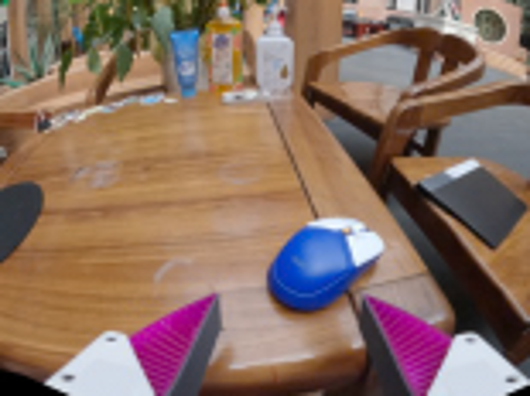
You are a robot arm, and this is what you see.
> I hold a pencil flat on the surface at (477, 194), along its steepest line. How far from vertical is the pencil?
about 84°
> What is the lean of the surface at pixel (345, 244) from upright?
about 71°
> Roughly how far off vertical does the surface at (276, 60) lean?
about 2°
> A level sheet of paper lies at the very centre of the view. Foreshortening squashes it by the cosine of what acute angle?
about 53°
